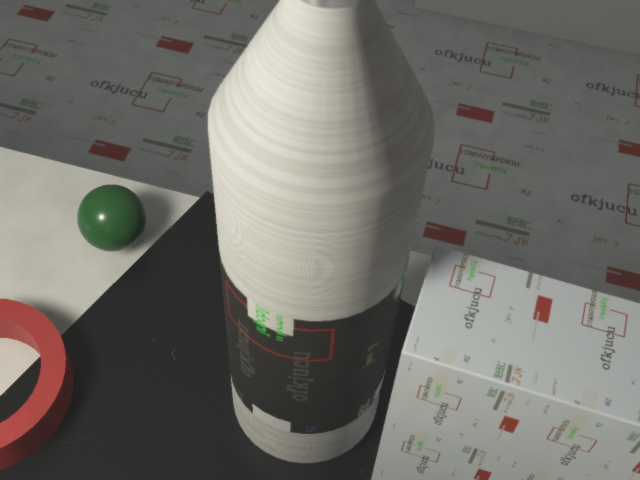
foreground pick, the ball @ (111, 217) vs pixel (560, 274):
the ball @ (111, 217)
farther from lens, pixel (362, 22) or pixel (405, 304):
pixel (405, 304)
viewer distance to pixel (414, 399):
37.1 cm
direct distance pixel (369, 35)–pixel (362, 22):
0.6 cm
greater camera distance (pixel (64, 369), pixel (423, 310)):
pixel (64, 369)
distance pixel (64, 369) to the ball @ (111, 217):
10.5 cm
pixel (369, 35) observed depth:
27.7 cm
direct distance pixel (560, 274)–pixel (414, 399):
125.6 cm
